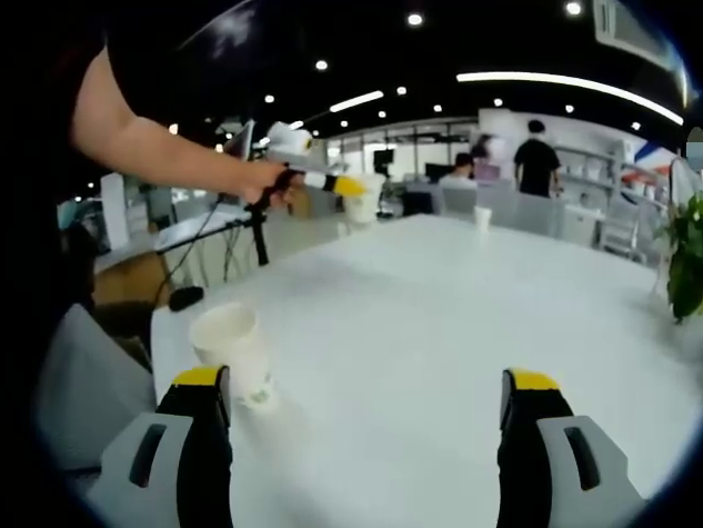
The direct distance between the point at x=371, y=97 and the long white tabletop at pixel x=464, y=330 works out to 4597 millimeters.
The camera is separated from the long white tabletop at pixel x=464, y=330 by 311 millimeters.
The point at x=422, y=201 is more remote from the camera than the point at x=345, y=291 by 3647 millimeters.
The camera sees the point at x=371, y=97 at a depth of 3585 millimeters.
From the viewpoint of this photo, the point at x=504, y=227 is 875 millimeters away.
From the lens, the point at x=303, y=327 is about 358 millimeters away.
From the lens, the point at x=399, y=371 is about 258 millimeters away.
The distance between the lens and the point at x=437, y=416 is 190 millimeters.
